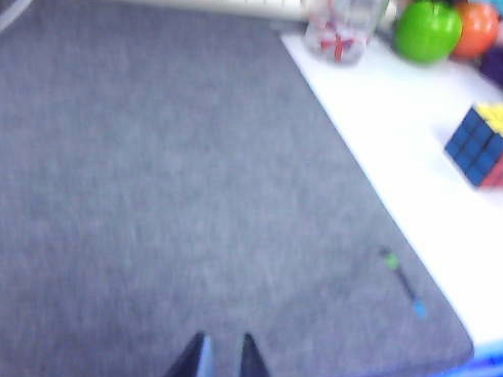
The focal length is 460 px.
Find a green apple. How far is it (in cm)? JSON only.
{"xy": [428, 32], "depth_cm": 57.2}
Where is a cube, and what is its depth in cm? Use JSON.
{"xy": [499, 144], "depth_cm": 41.0}
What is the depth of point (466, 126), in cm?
44.2
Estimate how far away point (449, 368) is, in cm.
26.0
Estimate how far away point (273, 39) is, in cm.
50.6
